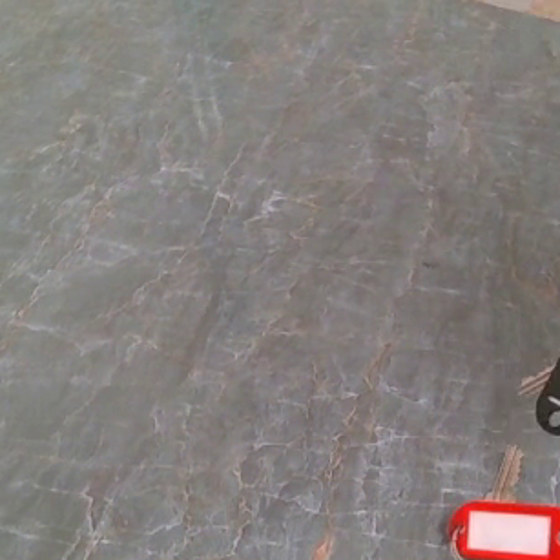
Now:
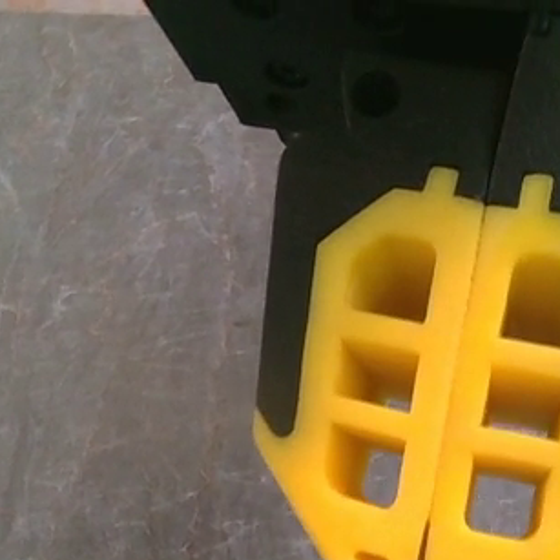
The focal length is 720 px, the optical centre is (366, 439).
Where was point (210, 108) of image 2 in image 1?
[443, 74]
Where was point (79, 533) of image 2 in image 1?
[245, 398]
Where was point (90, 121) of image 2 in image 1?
[329, 59]
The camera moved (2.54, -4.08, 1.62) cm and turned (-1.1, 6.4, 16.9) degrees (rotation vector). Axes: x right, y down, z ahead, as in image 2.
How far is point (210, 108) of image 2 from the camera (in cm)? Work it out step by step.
In image 1: (443, 74)
Lens distortion: small
Without the rotation = (443, 74) rotated by (1.1, -6.4, -16.9) degrees = (251, 61)
Disparity in y = 61 - 108 = -47 px
Pixels from centre = 61 - 439 = -378 px
Depth = (focal length * move down - pixels from centre * move ahead) / disparity = (720 * (-4.08) - (-378) * 1.62) / (-47) = (-2937.6 - (-612.36)) / (-47) = -2325.24 / (-47) = 49.5 cm
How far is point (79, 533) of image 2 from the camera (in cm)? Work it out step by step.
In image 1: (245, 398)
Lens distortion: small
Without the rotation = (245, 398) rotated by (1.1, -6.4, -16.9) degrees = (152, 433)
Disparity in y = 433 - 533 = -100 px
Pixels from centre = 433 - 439 = -6 px
Depth = (focal length * move down - pixels from centre * move ahead) / disparity = (720 * (-4.08) - (-6) * 1.62) / (-100) = (-2937.6 - (-9.72)) / (-100) = -2927.88 / (-100) = 29.3 cm
